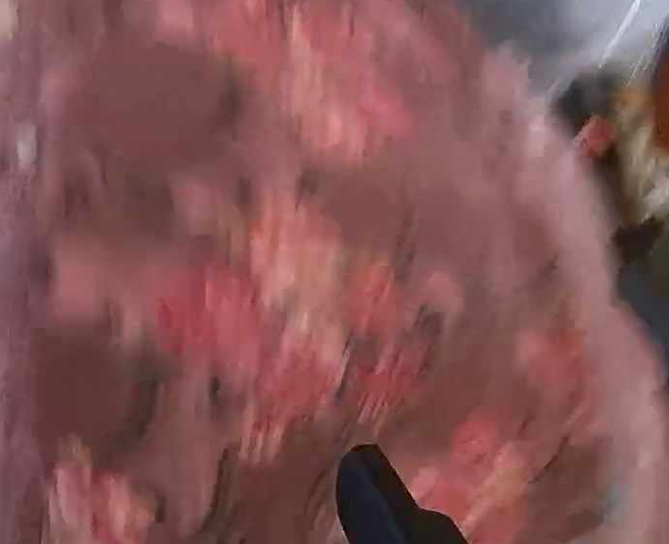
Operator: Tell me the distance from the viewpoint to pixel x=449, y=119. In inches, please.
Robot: That's 9.5 inches.
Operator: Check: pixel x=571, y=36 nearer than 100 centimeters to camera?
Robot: Yes.
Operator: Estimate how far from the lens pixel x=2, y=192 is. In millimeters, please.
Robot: Estimated at 136 millimeters.
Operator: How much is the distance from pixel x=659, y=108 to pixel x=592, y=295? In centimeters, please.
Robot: The distance is about 27.7 centimeters.
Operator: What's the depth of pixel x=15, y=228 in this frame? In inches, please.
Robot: Looks like 5.3 inches.
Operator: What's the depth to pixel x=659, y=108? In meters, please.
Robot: Pixel x=659, y=108 sits about 0.473 meters away.
